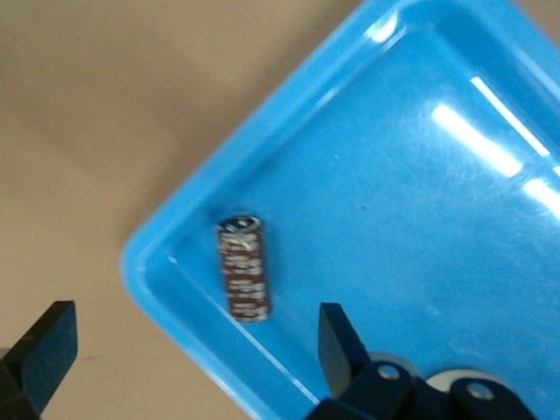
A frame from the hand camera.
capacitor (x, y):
243,266
